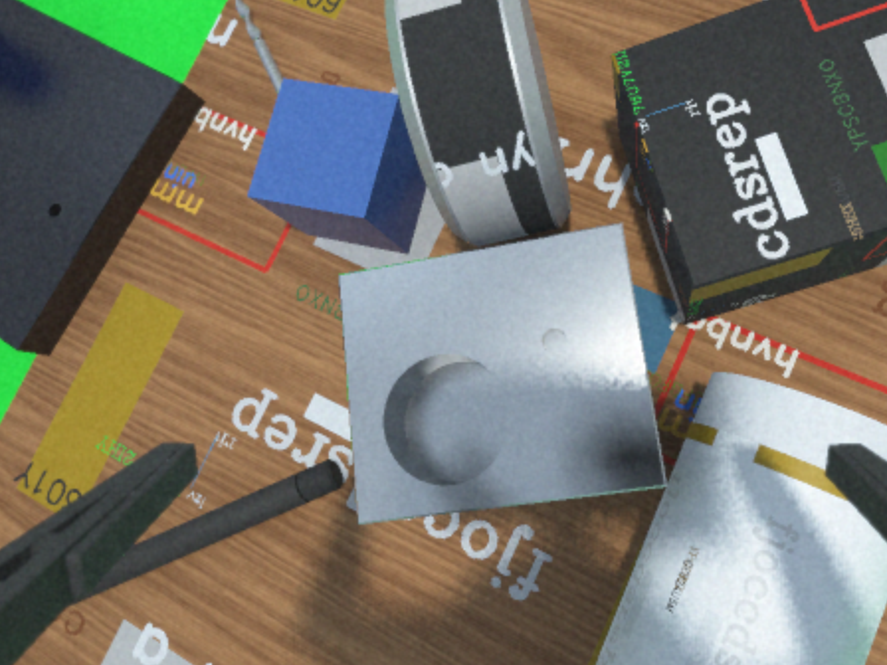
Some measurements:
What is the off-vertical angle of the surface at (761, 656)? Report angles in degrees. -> ~87°
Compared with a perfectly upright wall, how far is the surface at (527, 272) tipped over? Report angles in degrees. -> ~90°
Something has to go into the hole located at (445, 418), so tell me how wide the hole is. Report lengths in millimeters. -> ~31mm
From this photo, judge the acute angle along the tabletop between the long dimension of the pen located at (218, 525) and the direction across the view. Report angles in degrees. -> ~21°
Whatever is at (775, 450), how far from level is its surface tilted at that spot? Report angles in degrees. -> ~22°
